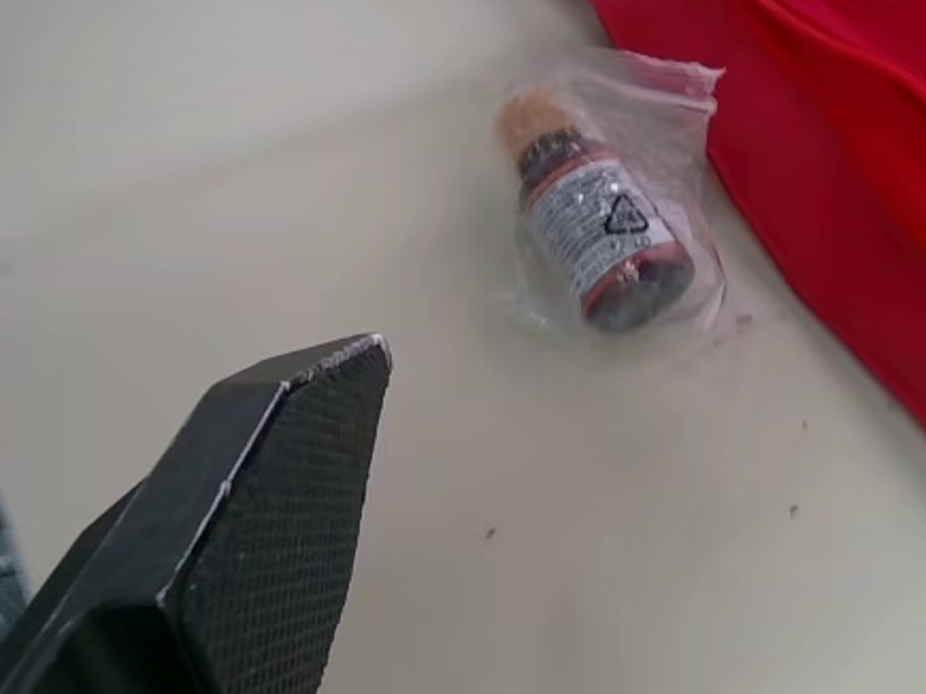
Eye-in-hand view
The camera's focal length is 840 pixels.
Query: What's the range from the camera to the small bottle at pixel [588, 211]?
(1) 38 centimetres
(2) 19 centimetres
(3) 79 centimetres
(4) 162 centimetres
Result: 2
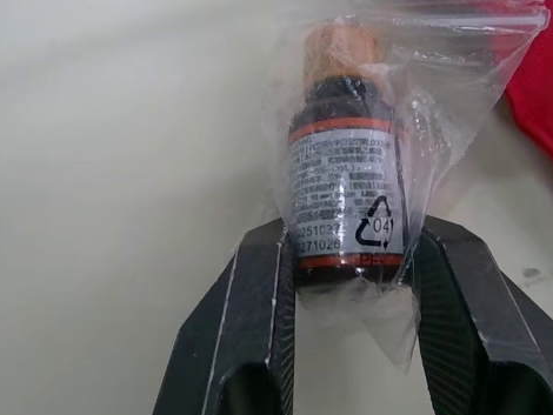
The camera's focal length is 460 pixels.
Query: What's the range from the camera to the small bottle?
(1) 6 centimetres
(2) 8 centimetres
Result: 2
